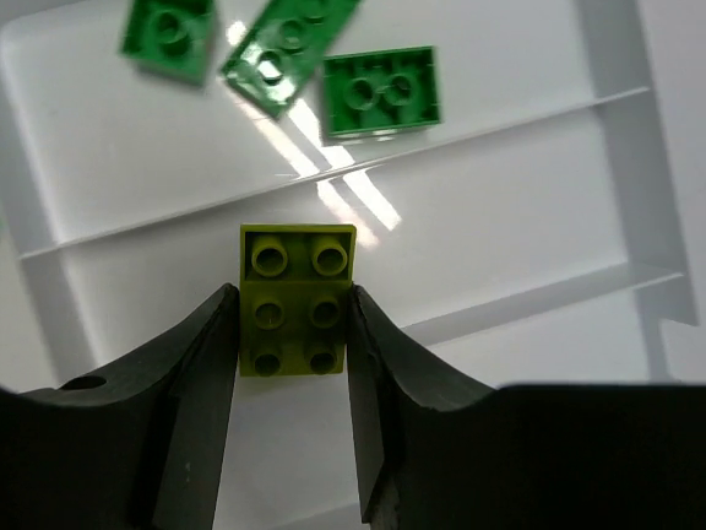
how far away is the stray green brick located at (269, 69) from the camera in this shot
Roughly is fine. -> 21 cm.
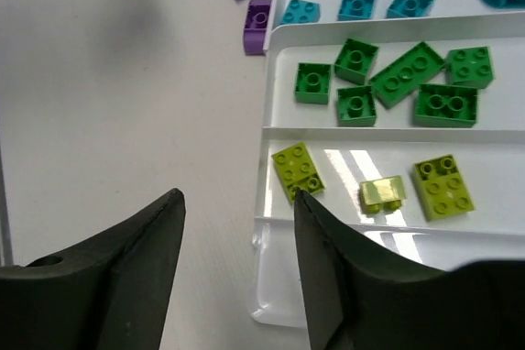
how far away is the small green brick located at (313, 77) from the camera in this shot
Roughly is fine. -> 34 cm.
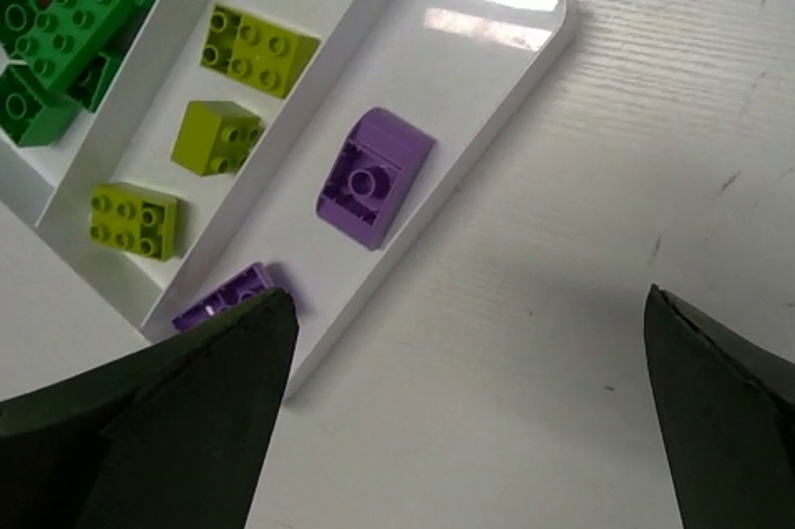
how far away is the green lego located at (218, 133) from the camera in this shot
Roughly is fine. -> 31 cm.
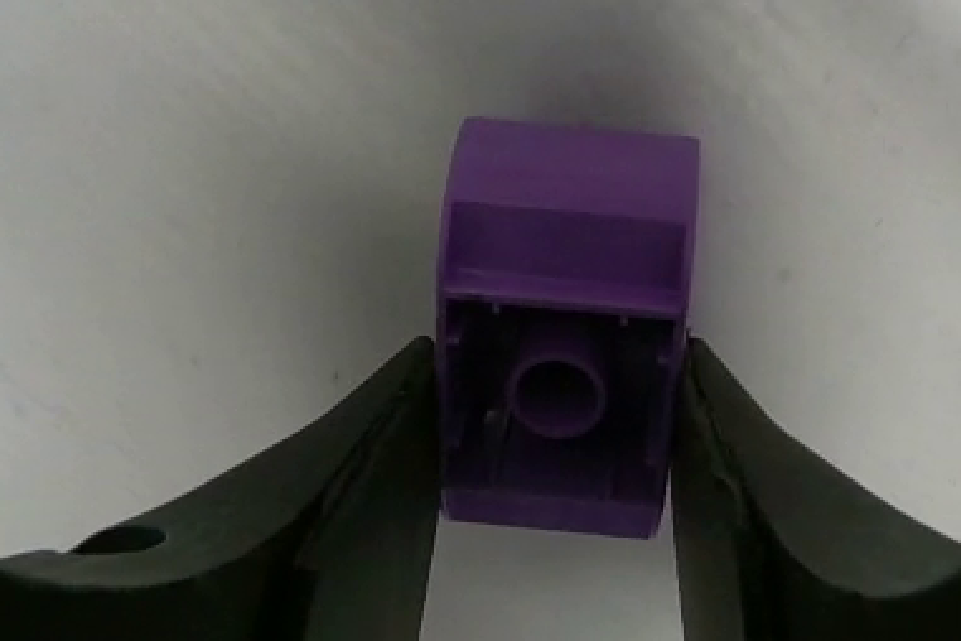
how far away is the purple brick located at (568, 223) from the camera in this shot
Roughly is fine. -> 12 cm.
